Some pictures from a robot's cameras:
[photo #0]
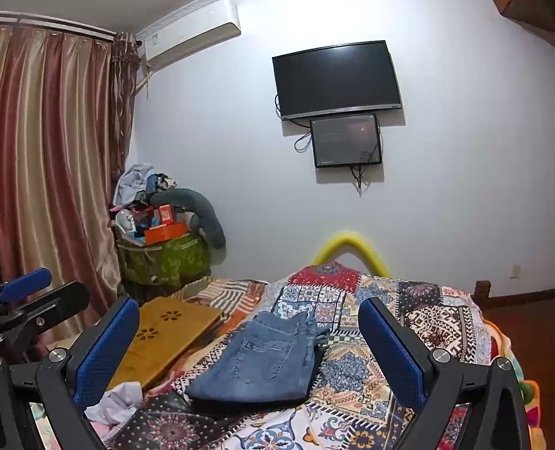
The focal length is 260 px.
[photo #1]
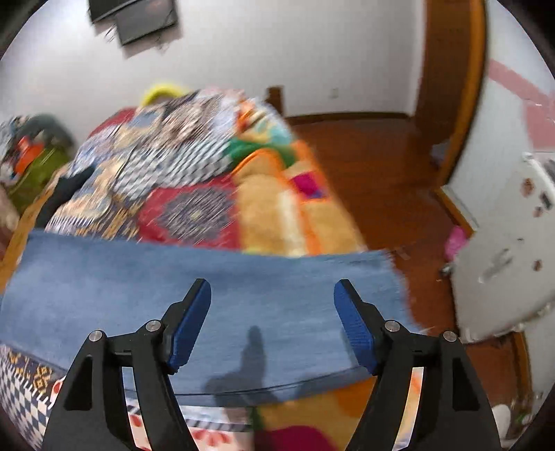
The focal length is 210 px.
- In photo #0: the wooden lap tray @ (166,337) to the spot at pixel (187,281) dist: 92.4 cm
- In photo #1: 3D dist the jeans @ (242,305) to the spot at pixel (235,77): 151.2 cm
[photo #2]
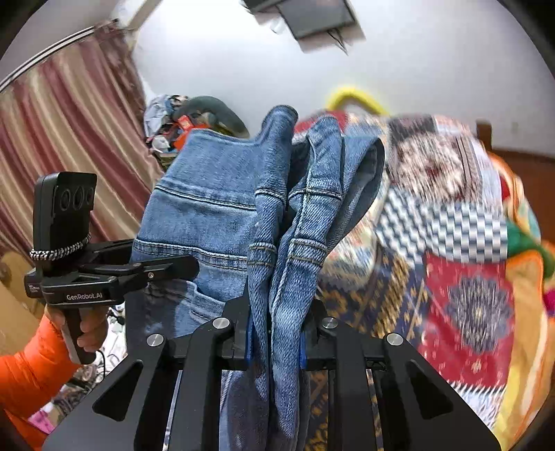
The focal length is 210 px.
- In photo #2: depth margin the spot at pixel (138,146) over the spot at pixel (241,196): 138.3 cm
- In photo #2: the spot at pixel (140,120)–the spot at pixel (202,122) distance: 73.0 cm
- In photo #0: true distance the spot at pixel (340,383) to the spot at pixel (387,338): 42.9 cm
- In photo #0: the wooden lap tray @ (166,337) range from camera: 73.4 cm
